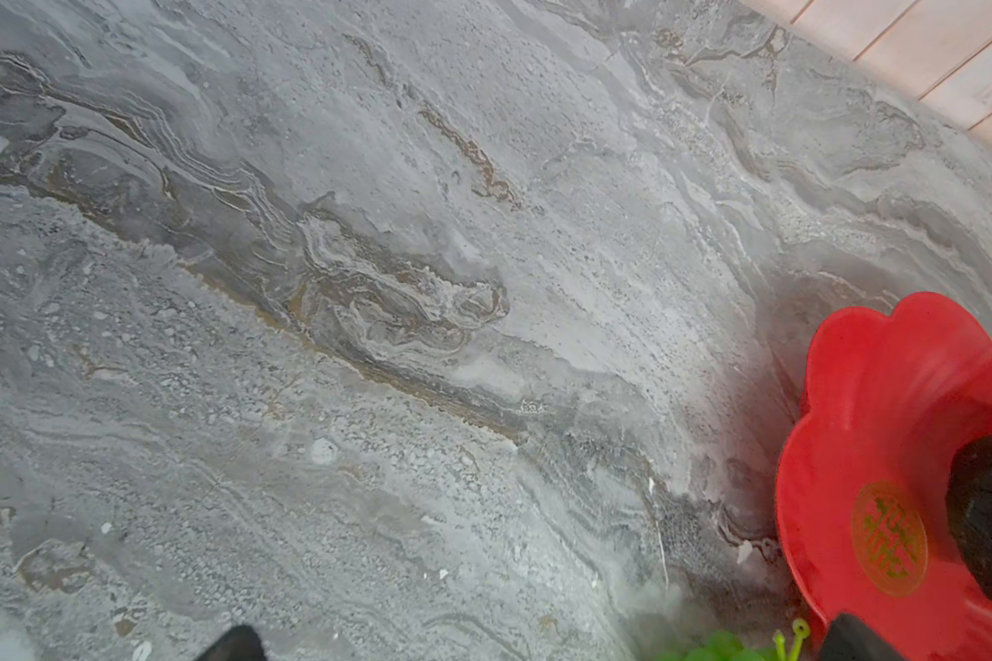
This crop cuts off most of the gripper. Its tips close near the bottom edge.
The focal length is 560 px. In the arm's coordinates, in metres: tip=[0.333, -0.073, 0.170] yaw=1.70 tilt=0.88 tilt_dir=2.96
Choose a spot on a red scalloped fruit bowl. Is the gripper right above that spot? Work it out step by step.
Red scalloped fruit bowl: at (912, 386)
Where the gripper would land: (401, 597)
Offset right in the picture ~ 0.300 m
Offset up in the picture ~ 0.104 m
Picture right, in the arm's axes = (cos(yaw), sin(yaw)) = (cos(1.70), sin(1.70)) = (-0.129, 0.992)
Picture up, in the arm's axes = (-sin(yaw), cos(yaw)) = (-0.992, -0.129)
Move = offset right * picture right + offset up * picture up = 0.300 * (-0.129, 0.992) + 0.104 * (-0.992, -0.129) = (-0.142, 0.284) m
New position = tip + move = (0.333, -0.073) + (-0.142, 0.284) = (0.191, 0.211) m
Length of the move = sqrt((-0.142)**2 + 0.284**2) = 0.318 m
Lined up (within 0.02 m)? 0.318 >= 0.02, so no
